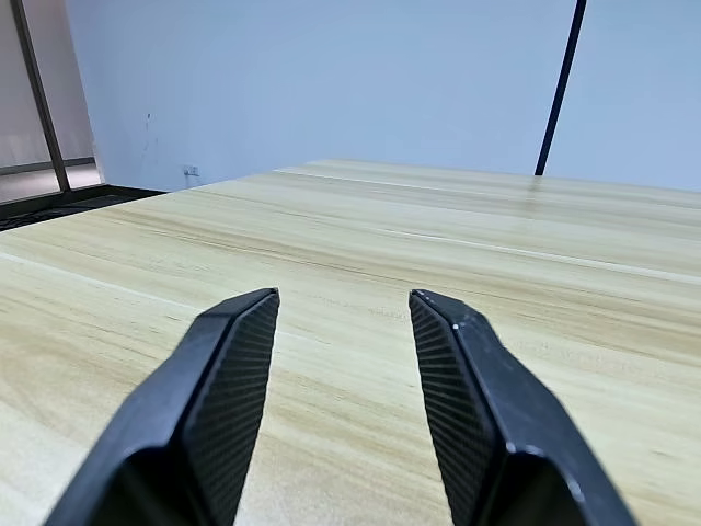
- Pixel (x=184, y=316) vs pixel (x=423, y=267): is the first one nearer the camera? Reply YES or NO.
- YES
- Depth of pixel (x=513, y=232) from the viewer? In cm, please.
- 35.5 cm
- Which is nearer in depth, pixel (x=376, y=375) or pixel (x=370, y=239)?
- pixel (x=376, y=375)
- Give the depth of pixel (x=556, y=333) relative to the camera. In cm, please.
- 19.2 cm
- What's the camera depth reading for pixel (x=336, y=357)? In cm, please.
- 16.9 cm
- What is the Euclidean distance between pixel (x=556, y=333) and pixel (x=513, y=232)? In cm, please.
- 19.0 cm
